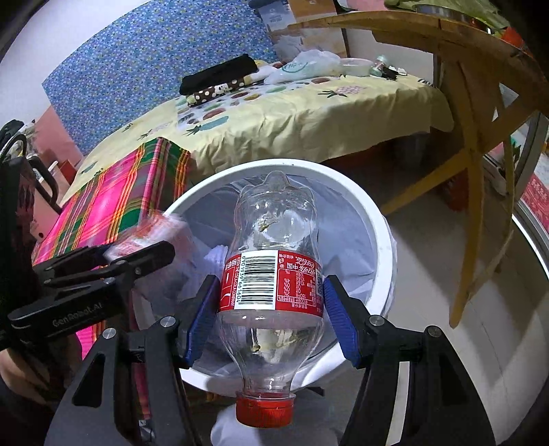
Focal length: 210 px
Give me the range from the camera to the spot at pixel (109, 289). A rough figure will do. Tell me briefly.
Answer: About 8cm.
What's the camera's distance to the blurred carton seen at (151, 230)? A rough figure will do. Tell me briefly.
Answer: The blurred carton seen at (151, 230) sits about 16cm away.
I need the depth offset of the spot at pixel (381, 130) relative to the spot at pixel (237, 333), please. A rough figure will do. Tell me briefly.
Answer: It's 50cm farther away.
